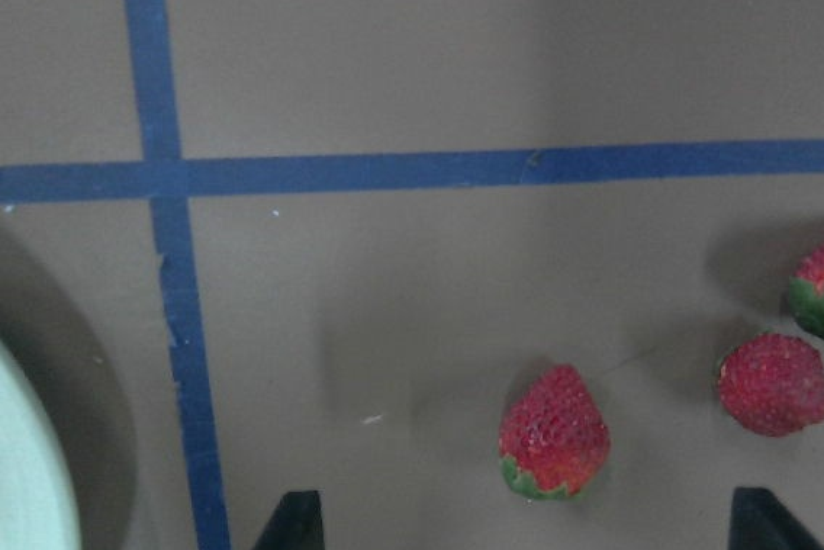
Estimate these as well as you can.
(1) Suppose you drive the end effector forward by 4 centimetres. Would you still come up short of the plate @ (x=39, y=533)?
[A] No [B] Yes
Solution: A
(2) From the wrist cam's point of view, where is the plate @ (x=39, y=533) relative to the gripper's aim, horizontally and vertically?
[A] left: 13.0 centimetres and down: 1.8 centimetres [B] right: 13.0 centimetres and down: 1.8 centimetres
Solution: A
